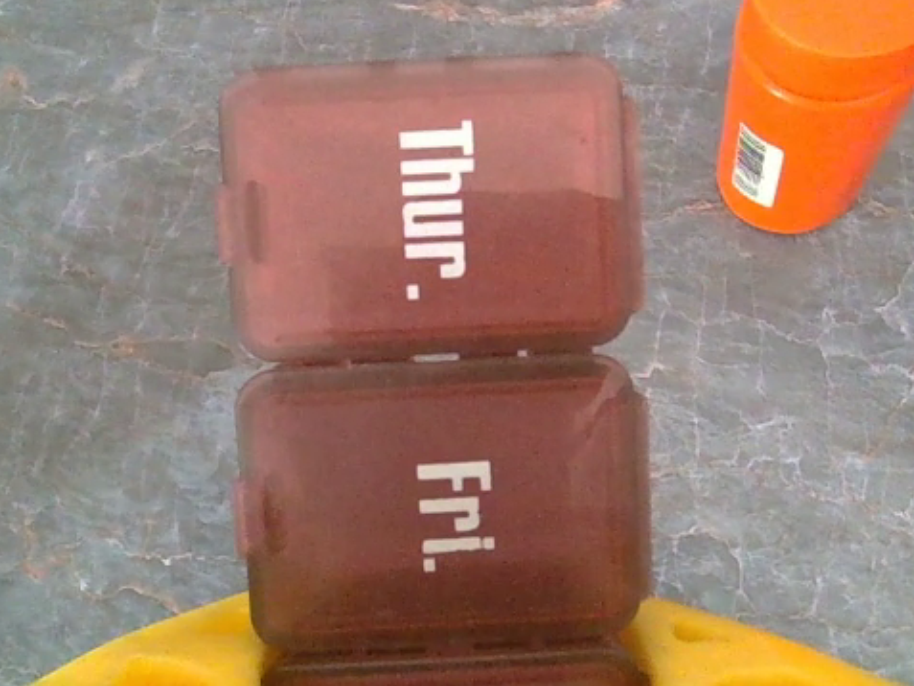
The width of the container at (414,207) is 3 cm.
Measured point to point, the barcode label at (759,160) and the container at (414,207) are 20 cm apart.
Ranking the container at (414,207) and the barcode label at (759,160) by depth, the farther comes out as the barcode label.
